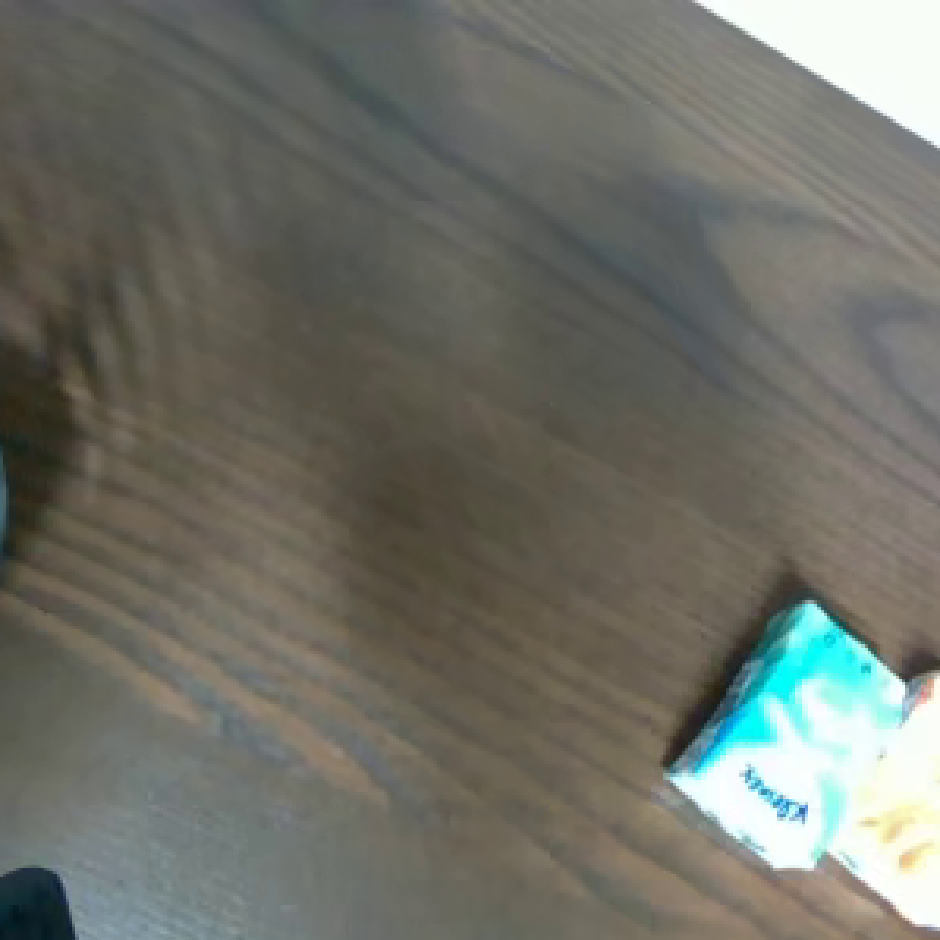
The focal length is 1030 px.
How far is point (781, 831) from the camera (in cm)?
32.7
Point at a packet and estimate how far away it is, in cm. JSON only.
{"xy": [778, 759], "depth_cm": 32.9}
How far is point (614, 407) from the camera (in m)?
0.379
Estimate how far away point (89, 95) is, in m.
0.355
